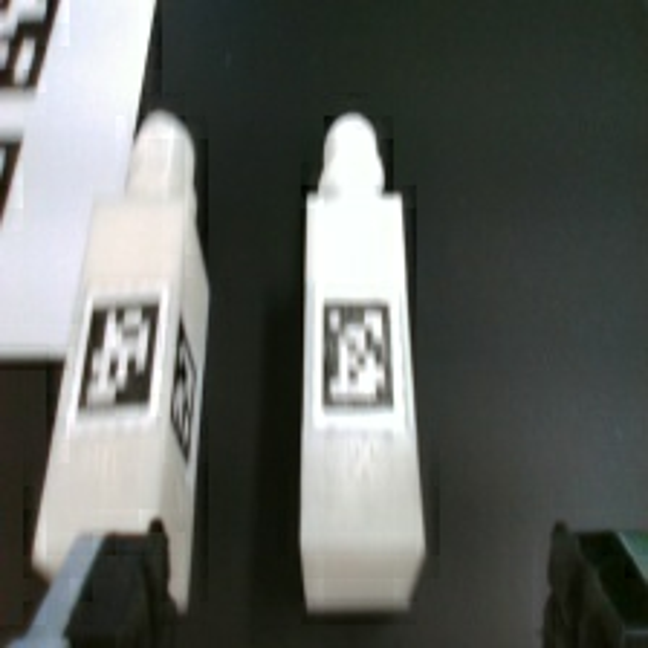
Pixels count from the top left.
The leg is approximately 2.8 cm in width.
Looking through the camera, the leg is about 12.4 cm away.
